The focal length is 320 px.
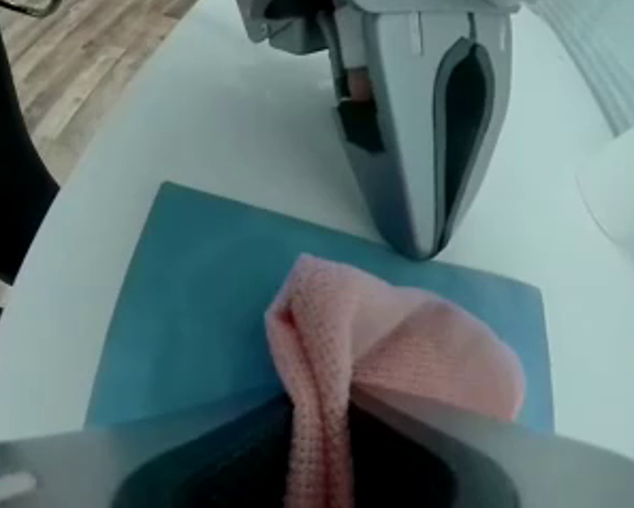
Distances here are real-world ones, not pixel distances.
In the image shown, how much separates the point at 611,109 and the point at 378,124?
68.7 cm

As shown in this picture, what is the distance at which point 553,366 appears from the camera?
6.90 inches

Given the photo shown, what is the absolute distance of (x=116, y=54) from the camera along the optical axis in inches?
43.63

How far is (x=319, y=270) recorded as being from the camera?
0.114m

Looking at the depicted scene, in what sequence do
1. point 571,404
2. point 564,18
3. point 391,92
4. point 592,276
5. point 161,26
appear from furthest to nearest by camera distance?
1. point 161,26
2. point 564,18
3. point 592,276
4. point 571,404
5. point 391,92

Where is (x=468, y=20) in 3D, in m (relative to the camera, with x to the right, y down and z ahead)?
(0.057, -0.087, 0.096)

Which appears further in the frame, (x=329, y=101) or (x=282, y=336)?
(x=329, y=101)

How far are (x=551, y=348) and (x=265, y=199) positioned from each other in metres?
0.199

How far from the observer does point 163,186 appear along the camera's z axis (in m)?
0.122

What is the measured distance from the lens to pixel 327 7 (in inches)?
4.02

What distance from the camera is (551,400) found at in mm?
153

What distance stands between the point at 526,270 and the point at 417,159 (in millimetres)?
141

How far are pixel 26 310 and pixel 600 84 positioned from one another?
865 millimetres

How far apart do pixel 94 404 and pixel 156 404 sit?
0.020m

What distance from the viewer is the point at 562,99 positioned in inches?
14.51

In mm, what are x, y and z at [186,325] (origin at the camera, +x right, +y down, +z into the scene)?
(-46, 26, 108)

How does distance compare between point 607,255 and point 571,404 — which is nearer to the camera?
point 571,404

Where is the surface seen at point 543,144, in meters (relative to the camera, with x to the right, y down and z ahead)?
(0.232, -0.109, 0.278)

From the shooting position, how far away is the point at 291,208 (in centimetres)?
14.9

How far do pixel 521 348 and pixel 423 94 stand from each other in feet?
0.472

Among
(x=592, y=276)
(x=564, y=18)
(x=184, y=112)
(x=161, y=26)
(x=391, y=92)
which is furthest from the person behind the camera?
(x=161, y=26)

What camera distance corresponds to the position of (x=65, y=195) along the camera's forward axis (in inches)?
4.50
